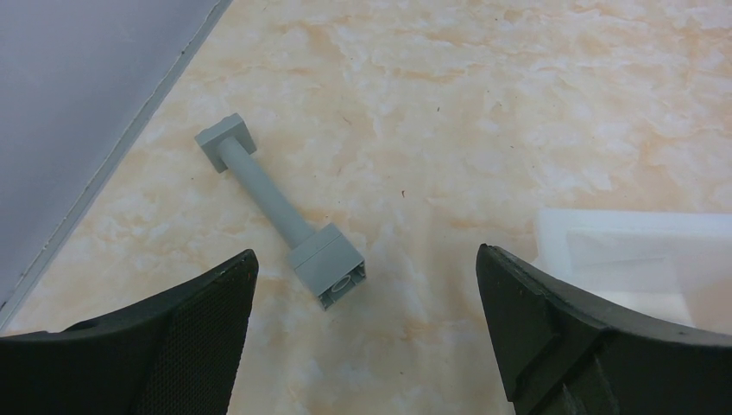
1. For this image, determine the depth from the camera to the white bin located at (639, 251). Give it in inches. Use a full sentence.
Judging by eye, the white bin located at (639, 251) is 6.1 inches from the camera.
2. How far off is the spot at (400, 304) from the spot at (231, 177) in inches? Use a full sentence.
A straight line from the spot at (231, 177) to the spot at (400, 304) would be 5.6 inches long.
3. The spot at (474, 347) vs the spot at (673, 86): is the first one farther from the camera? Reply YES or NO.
NO.
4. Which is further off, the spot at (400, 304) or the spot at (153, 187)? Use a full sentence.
Checking the spot at (400, 304) against the spot at (153, 187), the farther from the camera turns out to be the spot at (153, 187).
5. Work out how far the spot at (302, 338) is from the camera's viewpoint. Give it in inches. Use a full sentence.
The photo places the spot at (302, 338) at a depth of 8.1 inches.
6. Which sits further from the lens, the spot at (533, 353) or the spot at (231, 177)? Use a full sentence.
Of the spot at (231, 177) and the spot at (533, 353), the more distant from the viewpoint is the spot at (231, 177).
